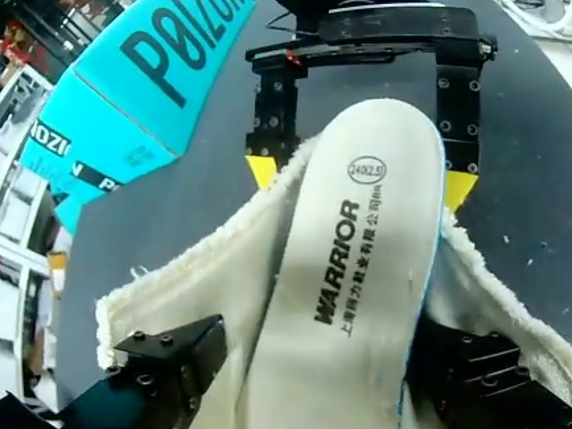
1. What distance is there between the surface at (266, 197) and the surface at (437, 36)? Roughly is fine. Reply in plain English.
The surface at (266, 197) and the surface at (437, 36) sit about 4 inches from each other.
2. What distance is there between the surface at (415, 31) and the surface at (354, 205)? Roughly is fine. Reply in plain English.
The surface at (415, 31) and the surface at (354, 205) sit about 3 inches from each other.
3. What distance is there between the surface at (247, 45) and the surface at (464, 119)? Roughly is fine. Reply in plain English.
The surface at (247, 45) and the surface at (464, 119) sit about 12 inches from each other.
4. How far is the surface at (354, 205) from where the picture was taken? Roughly is fine. Reply in plain English.
Relative to the camera, the surface at (354, 205) sits at a depth of 4 inches.
